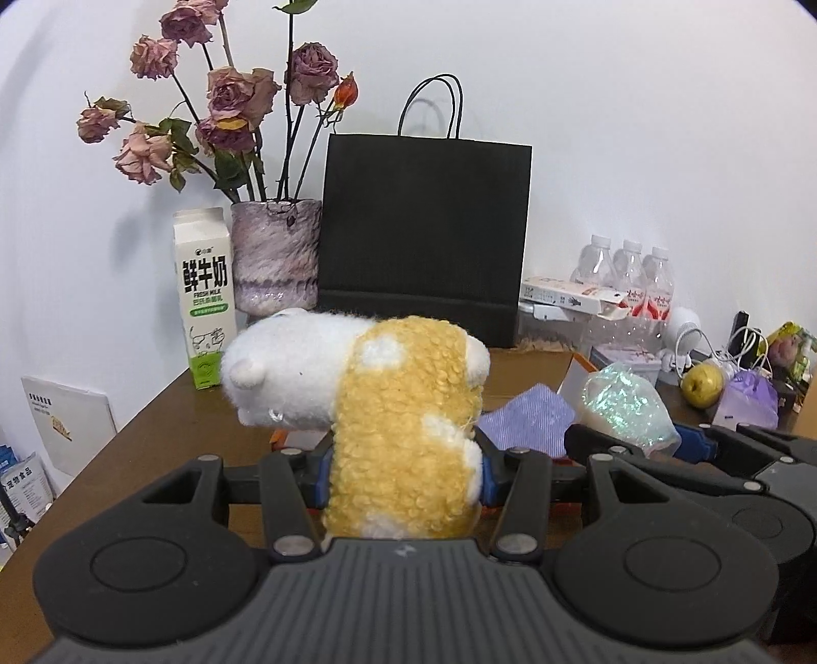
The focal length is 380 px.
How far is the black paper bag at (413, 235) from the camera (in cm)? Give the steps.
Real span ≈ 24.5 cm
Edge pixels: (321, 225), (523, 247)
Apparent span = sqrt((523 - 321)^2 + (247 - 225)^2) = 203 px
Depth = focal length * real span / apparent span = 380 * 24.5 / 203 = 45.9 cm
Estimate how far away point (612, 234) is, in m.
0.534
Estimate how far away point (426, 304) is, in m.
0.468
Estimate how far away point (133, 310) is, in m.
0.593
